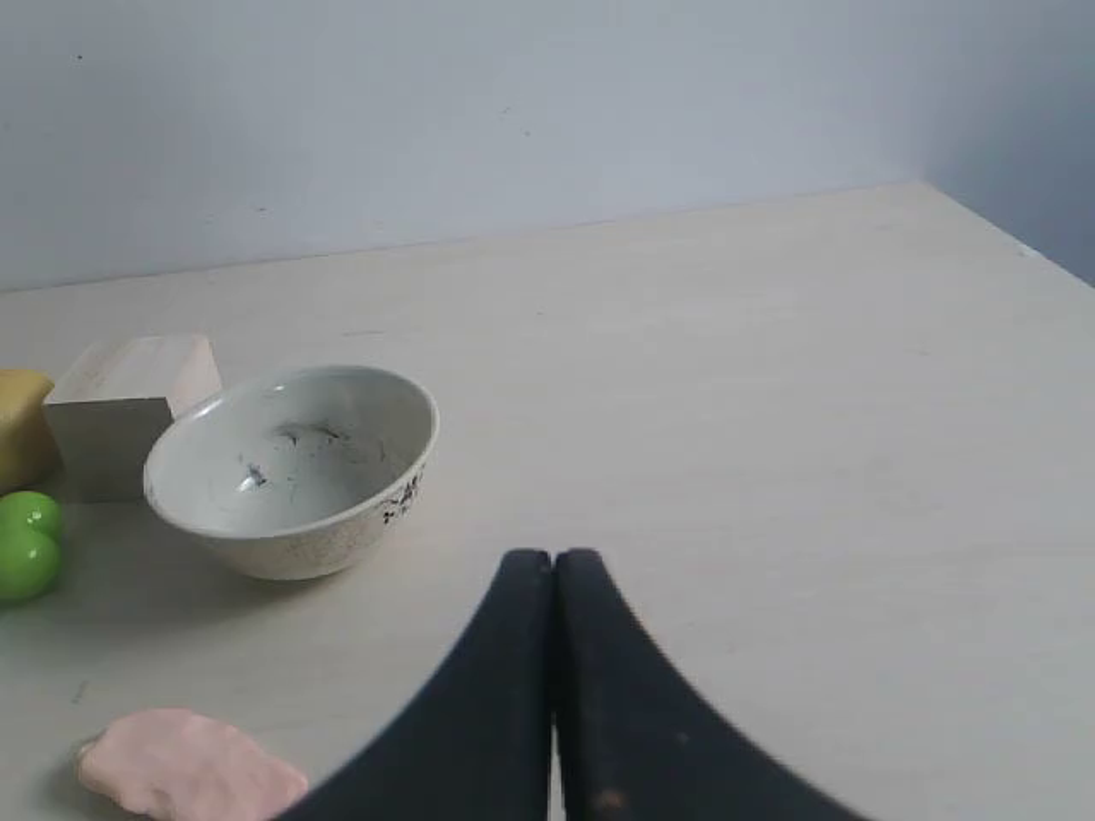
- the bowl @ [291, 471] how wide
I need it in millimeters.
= 118
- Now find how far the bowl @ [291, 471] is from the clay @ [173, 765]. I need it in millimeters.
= 158
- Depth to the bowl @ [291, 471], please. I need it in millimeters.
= 422
